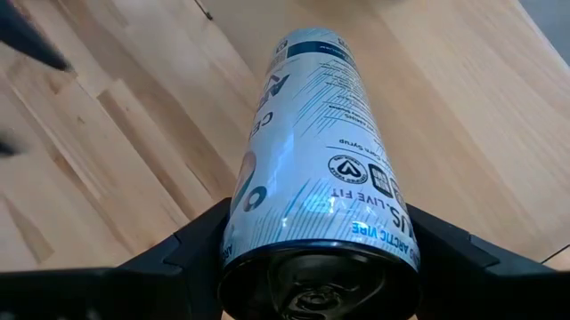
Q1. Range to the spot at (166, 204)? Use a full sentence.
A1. The scene depth at the spot at (166, 204) is 391 mm.

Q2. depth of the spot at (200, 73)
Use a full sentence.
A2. The z-distance from the camera to the spot at (200, 73) is 386 mm.

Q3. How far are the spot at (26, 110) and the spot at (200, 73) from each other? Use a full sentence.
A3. Measured point to point, the spot at (26, 110) and the spot at (200, 73) are 257 mm apart.

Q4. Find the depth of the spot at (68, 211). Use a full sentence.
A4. Looking through the camera, the spot at (68, 211) is about 401 mm away.

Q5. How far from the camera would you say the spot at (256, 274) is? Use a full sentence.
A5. In camera coordinates, the spot at (256, 274) has a depth of 71 mm.

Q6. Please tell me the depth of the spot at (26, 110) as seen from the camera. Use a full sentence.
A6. The scene depth at the spot at (26, 110) is 402 mm.

